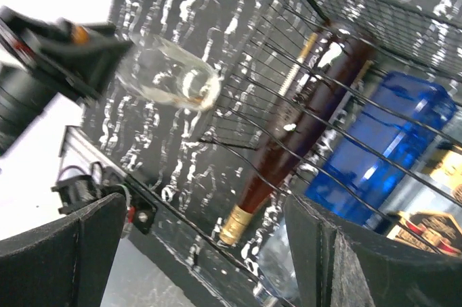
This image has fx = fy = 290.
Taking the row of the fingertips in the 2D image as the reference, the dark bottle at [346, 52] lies above it.
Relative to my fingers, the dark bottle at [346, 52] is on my right.
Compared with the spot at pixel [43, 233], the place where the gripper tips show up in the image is higher.
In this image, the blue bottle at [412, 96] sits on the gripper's right.
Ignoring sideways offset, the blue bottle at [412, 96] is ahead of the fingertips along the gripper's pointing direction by 14.7 cm.
